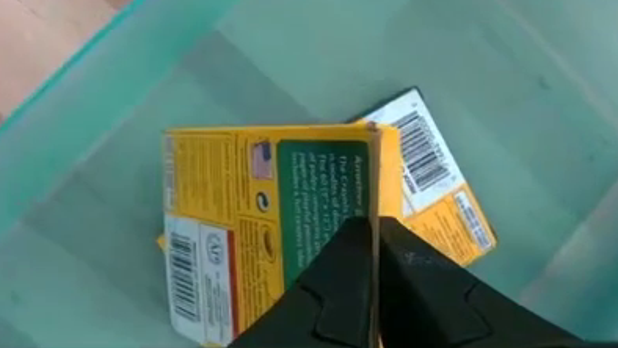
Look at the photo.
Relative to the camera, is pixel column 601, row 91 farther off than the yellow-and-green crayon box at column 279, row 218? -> yes
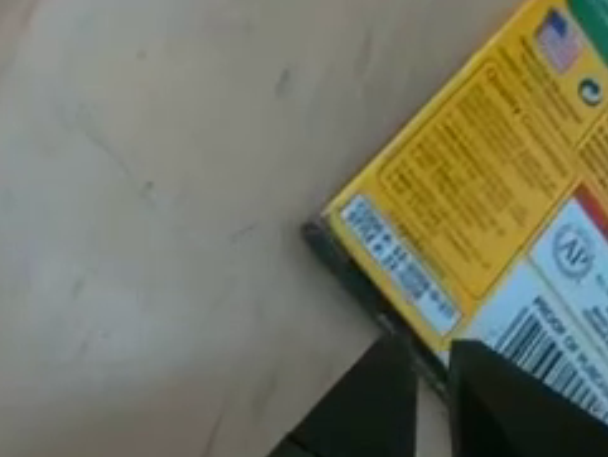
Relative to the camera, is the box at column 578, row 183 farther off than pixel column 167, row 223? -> yes
